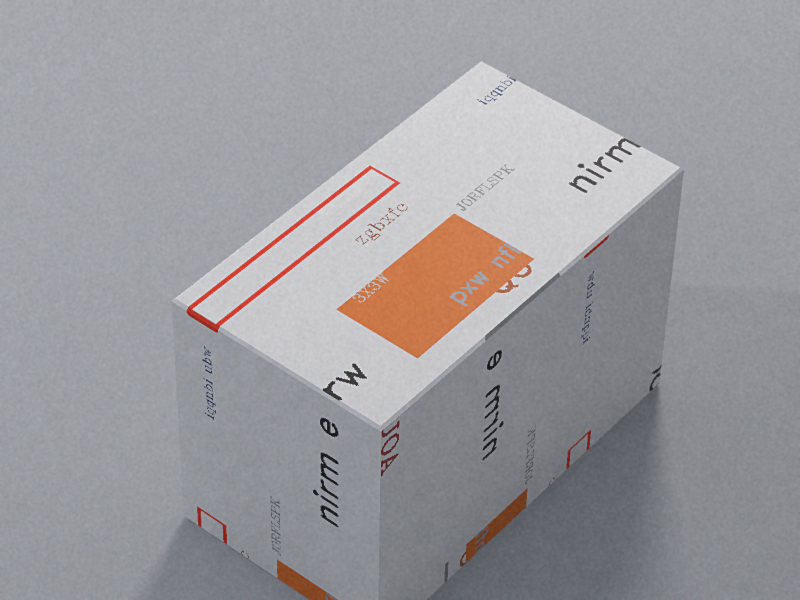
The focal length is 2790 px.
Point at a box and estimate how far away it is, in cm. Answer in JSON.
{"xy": [424, 342], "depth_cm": 68.0}
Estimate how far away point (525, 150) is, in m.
0.732
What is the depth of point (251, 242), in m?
0.705
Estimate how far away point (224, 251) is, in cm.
82.2
